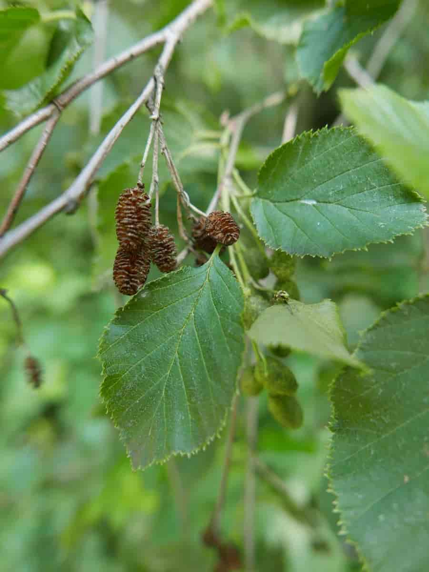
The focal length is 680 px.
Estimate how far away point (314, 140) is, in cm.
19.3
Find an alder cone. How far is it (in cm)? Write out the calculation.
Location: (132, 218)
Edges: (130, 250), (135, 186)
Size in pixels = sqrt((135 - 130)**2 + (250 - 186)**2) = 64 px
Real size ~ 1.7 cm
Distance = focal length * real size / size in pixels = 680 * 1.7 / 64 = 18.1 cm
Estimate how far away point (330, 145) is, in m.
0.191
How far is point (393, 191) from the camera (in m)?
0.183
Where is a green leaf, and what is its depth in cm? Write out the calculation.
Location: (173, 362)
Edges: (140, 466), (212, 257)
Size in pixels = sqrt((212 - 140)**2 + (466 - 257)**2) = 221 px
Real size ~ 6.0 cm
Distance = focal length * real size / size in pixels = 680 * 6.0 / 221 = 18.5 cm
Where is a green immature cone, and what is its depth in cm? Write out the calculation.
Location: (276, 377)
Edges: (257, 363), (296, 392)
Size in pixels = sqrt((296 - 257)**2 + (392 - 363)**2) = 49 px
Real size ~ 1.3 cm
Distance = focal length * real size / size in pixels = 680 * 1.3 / 49 = 18.0 cm
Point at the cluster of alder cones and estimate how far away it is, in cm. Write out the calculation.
Location: (157, 240)
Edges: (117, 249), (236, 223)
Size in pixels = sqrt((236 - 117)**2 + (249 - 223)**2) = 122 px
Real size ~ 3.3 cm
Distance = focal length * real size / size in pixels = 680 * 3.3 / 122 = 18.4 cm
